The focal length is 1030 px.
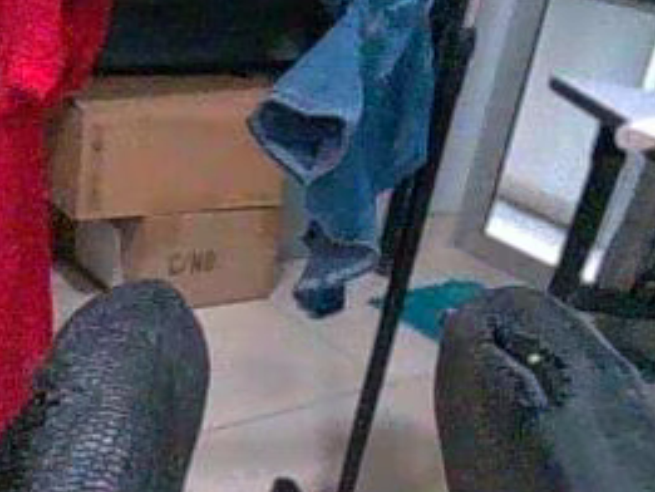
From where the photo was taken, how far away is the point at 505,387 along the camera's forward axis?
79mm

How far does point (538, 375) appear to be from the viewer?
7.8 cm

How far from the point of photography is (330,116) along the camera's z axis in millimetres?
845

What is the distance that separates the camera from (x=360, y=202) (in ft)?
3.07

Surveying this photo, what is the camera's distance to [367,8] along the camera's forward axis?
0.95 meters

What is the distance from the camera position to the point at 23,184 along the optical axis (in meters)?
0.86

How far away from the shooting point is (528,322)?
87mm

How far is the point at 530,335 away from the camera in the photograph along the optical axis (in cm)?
8.5

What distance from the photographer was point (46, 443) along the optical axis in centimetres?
6.7
